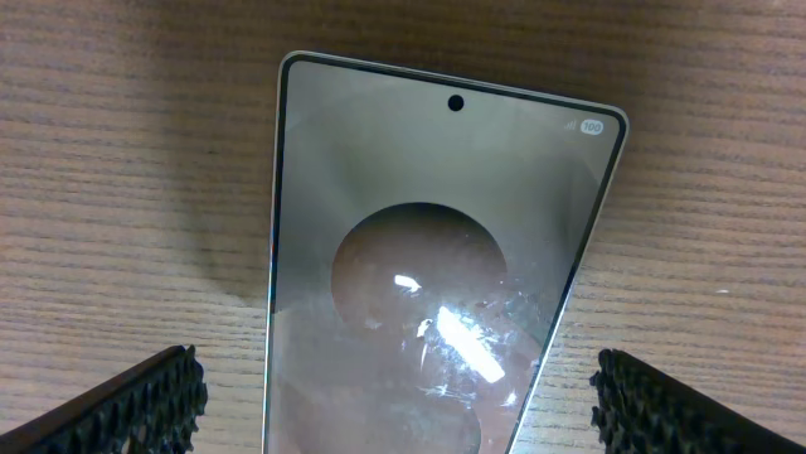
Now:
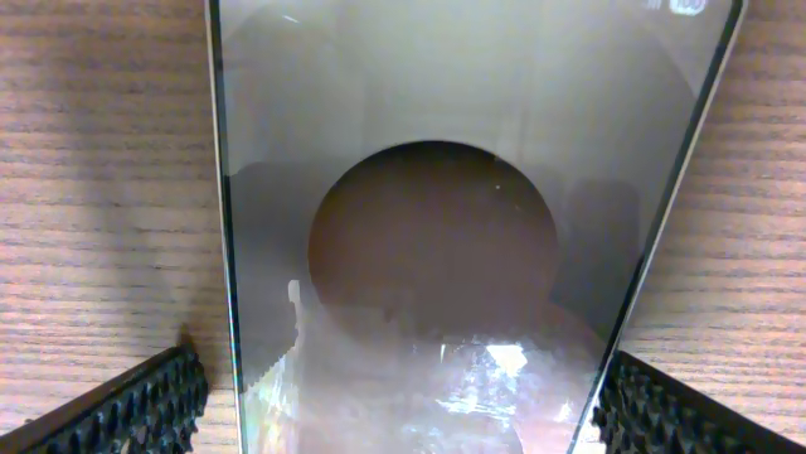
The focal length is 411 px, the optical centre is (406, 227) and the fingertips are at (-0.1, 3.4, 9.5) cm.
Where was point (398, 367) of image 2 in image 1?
[390, 360]
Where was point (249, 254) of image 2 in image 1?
[287, 275]
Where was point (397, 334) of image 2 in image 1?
[390, 335]
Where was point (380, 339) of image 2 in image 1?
[377, 339]
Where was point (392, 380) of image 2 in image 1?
[384, 370]
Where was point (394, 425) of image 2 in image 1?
[383, 406]
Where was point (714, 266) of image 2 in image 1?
[624, 295]
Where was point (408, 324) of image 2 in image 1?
[399, 328]
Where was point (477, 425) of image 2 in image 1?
[447, 407]
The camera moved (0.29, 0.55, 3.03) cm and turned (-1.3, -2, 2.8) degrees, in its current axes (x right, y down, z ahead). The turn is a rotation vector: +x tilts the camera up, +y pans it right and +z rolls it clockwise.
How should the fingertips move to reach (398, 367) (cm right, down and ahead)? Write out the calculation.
In image 1: (390, 360)
Lens distortion: small
Corrected for the turn = (390, 360) rotated by (1.3, 2, -2.8) degrees = (411, 350)
Parallax in y = 350 - 367 = -17 px
Pixels from centre = 350 - 227 = 123 px
Depth = (focal length × move down - pixels from centre × move ahead) / parallax = (411 × 0.55 - 123 × 3.03) / (-17) = (226.05 - 372.69) / (-17) = -146.64 / (-17) = 8.6 cm
Right of the camera = (x - centre x) × depth / focal length = (398 - 406) × 8.6 / 411 = -0.2 cm
Down from the camera = (y - centre y) × depth / focal length = (367 - 227) × 8.6 / 411 = 2.9 cm
From the fingertips = (right, down, depth) - fingertips = (-0.2, 2.9, 8.6) - (-0.1, 3.4, 9.5) = (-0.1, -0.5, -0.9) cm
Between the fingers? yes
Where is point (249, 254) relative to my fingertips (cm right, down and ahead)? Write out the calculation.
In image 1: (287, 275)
Lens distortion: small
Corrected for the turn = (287, 275) rotated by (1.3, 2, -2.8) degrees = (305, 271)
Parallax in x = 305 - 249 = 56 px
Pixels from centre = 305 - 406 = -101 px
Depth = (focal length × move right - pixels from centre × move ahead) / parallax = (411 × 0.29 - (-101) × 3.03) / 56 = (119.19 - (-306.03)) / 56 = 425.22 / 56 = 7.6 cm
Right of the camera = (x - centre x) × depth / focal length = (249 - 406) × 7.6 / 411 = -2.9 cm
Down from the camera = (y - centre y) × depth / focal length = (254 - 227) × 7.6 / 411 = 0.5 cm
From the fingertips = (right, down, depth) - fingertips = (-2.9, 0.5, 7.6) - (-0.1, 3.4, 9.5) = (-2.8, -2.9, -1.9) cm
Between the fingers? no
